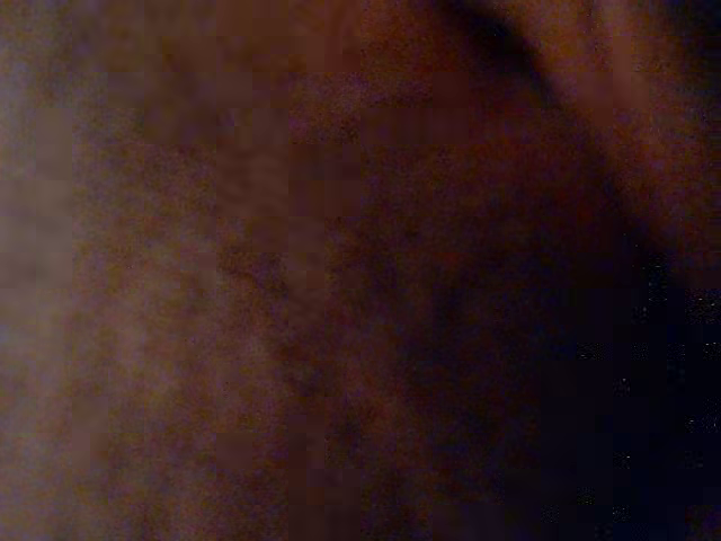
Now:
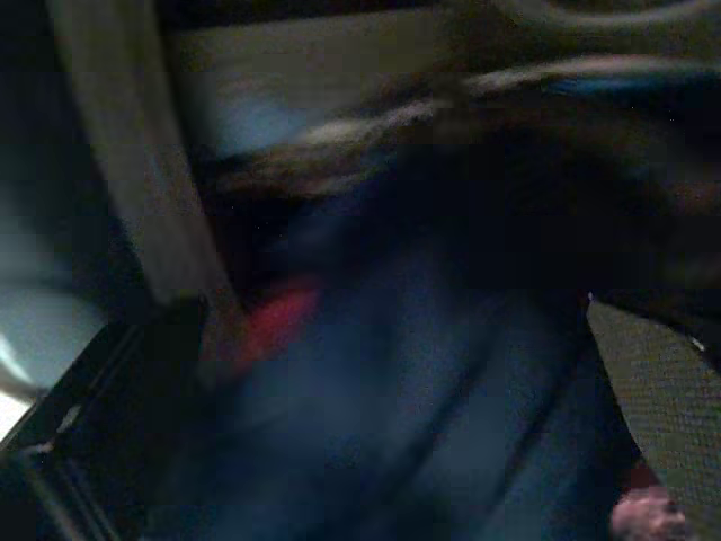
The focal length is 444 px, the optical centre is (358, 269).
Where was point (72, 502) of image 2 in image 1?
on the gripper
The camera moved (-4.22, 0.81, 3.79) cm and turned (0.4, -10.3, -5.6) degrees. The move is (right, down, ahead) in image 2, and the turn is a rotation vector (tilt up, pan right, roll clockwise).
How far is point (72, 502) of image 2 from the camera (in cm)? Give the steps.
In image 1: it moves with the camera, so can't triangulate
Estimated depth ≈ 6.2 cm
